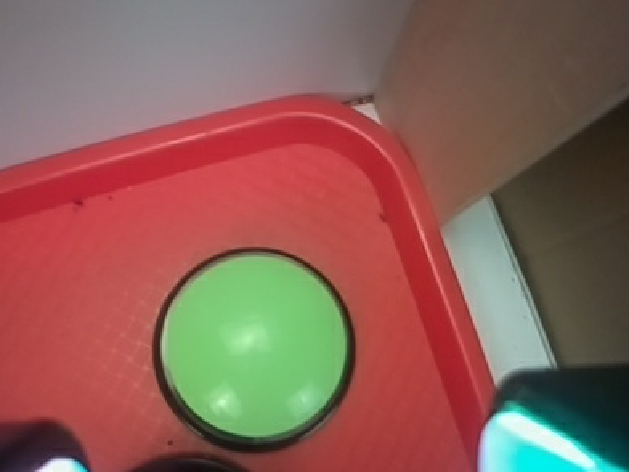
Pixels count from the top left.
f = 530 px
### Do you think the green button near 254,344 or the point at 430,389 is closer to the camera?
the green button near 254,344

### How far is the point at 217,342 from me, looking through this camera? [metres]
0.204 metres

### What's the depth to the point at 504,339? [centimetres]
26.2 centimetres

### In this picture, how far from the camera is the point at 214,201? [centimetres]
25.8 centimetres

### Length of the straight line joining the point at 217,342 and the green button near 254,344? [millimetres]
14 millimetres

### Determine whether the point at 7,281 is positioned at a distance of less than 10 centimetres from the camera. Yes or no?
no

